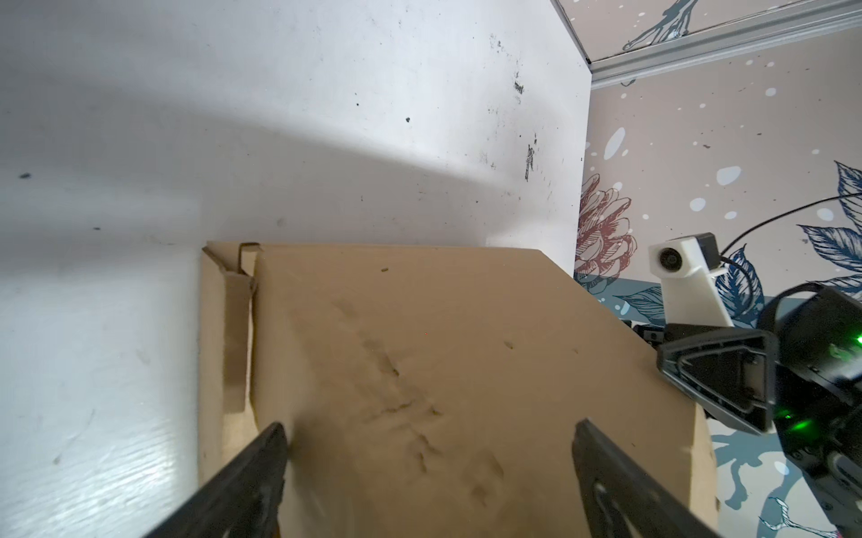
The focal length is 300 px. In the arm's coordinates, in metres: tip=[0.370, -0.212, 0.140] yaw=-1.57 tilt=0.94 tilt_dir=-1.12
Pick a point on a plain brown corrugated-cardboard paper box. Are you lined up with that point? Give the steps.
Plain brown corrugated-cardboard paper box: pixel (432, 363)
Going straight down, the gripper lands at: (410, 428)
Error right in the picture ≈ 0.024 m
Error up in the picture ≈ 0.010 m
Picture right, in the arm's axes = (cos(yaw), sin(yaw)) = (cos(-1.57), sin(-1.57)) = (0.001, -1.000)
Picture up, in the arm's axes = (-sin(yaw), cos(yaw)) = (1.000, 0.001)
Move = error right · picture right + error up · picture up = 0.024 · (0.001, -1.000) + 0.010 · (1.000, 0.001) = (0.010, -0.024) m
Target = tip + move = (0.370, -0.212) + (0.010, -0.024) = (0.380, -0.236) m
Length of the move = √(0.010² + (-0.024)²) = 0.026 m
Lined up (within 0.02 m)? 0.026 ≥ 0.02, so no
